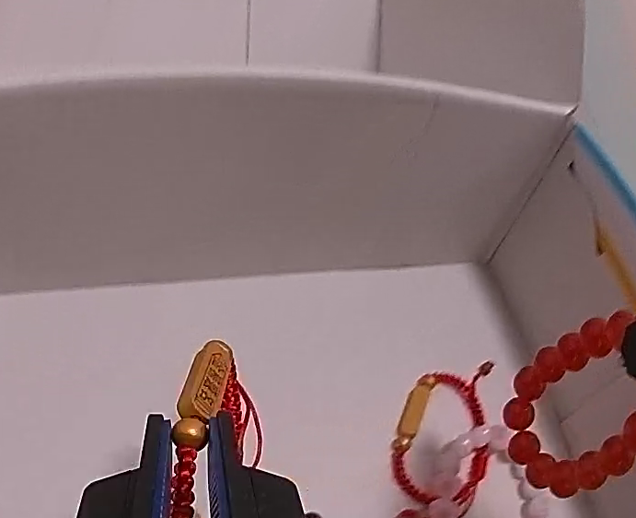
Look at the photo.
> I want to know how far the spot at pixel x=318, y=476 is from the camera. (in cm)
24.0
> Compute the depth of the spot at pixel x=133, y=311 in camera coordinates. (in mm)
267
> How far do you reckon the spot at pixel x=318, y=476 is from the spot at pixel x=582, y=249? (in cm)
17.9
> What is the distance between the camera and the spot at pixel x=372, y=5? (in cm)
46.0
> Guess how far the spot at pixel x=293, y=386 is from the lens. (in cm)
26.6
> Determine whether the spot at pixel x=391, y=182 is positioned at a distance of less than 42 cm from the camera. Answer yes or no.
yes
